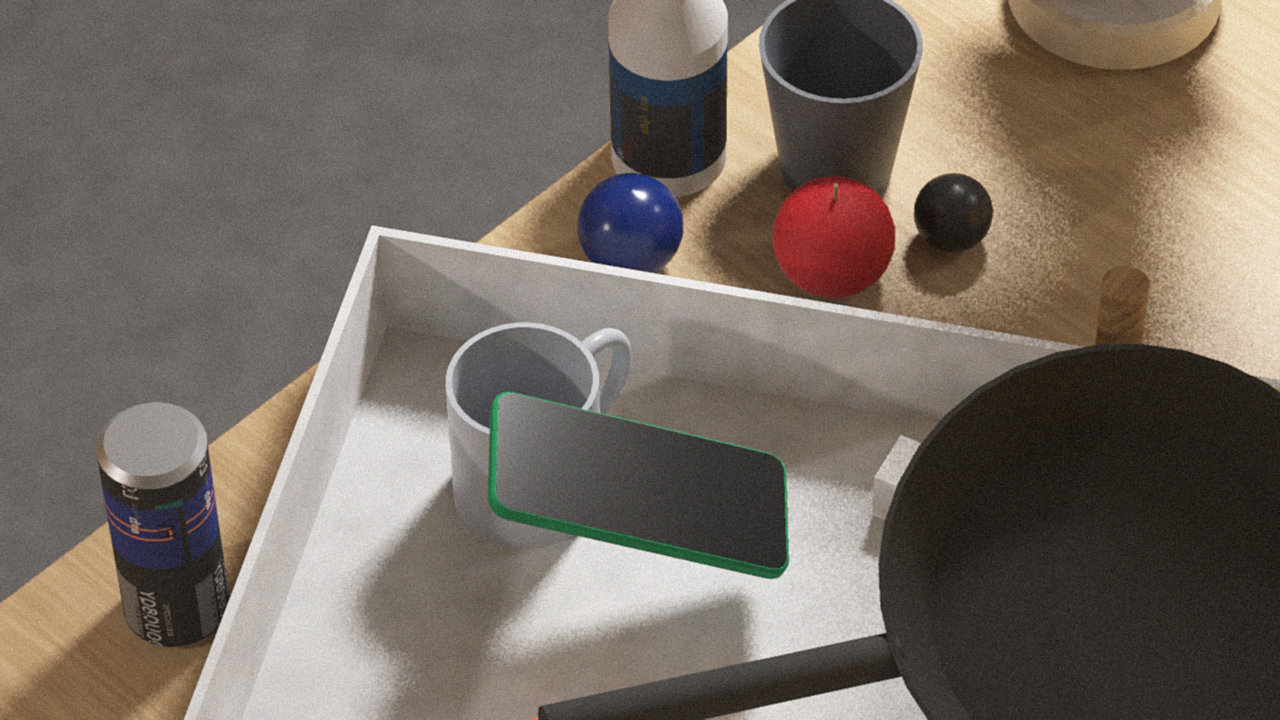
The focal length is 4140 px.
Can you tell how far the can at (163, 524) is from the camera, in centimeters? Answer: about 198cm
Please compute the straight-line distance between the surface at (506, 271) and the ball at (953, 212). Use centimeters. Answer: about 24cm
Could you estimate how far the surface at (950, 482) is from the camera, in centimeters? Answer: about 197cm
